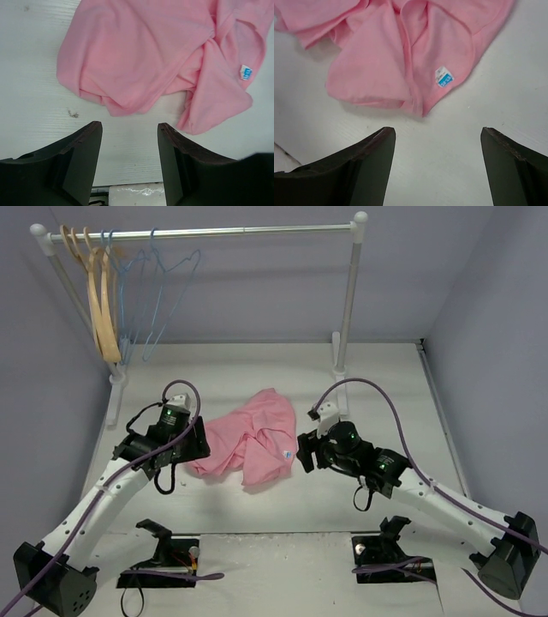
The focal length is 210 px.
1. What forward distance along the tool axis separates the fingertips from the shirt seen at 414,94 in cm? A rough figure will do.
11 centimeters.
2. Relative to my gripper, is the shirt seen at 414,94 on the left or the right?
Left.
